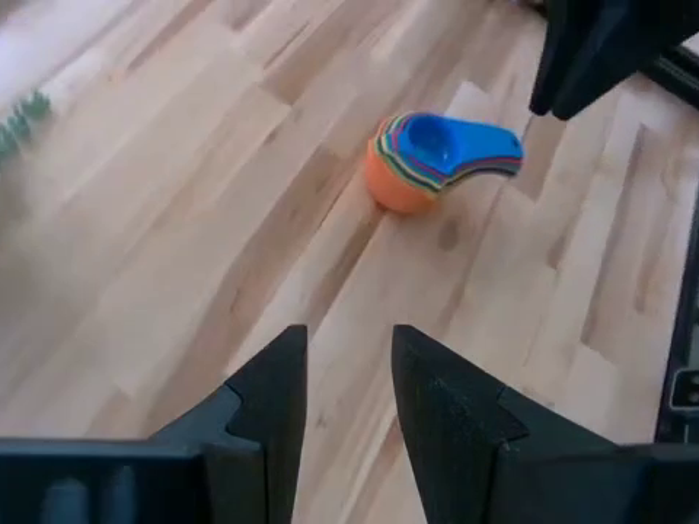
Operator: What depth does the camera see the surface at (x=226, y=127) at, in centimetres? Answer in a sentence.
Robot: Measured from the camera, the surface at (x=226, y=127) is 42.9 cm away.
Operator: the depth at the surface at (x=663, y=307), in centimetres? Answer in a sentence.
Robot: The surface at (x=663, y=307) sits 51.6 cm from the camera.
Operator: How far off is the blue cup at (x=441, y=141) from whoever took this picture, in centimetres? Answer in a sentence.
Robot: The blue cup at (x=441, y=141) sits 41.4 cm from the camera.
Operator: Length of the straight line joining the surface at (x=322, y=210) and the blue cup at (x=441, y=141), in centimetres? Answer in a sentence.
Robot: The Euclidean distance from the surface at (x=322, y=210) to the blue cup at (x=441, y=141) measures 11.9 cm.
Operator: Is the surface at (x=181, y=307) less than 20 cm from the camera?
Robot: No.
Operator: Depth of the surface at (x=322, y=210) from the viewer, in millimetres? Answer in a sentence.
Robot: From where the picture was taken, the surface at (x=322, y=210) is about 428 mm away.
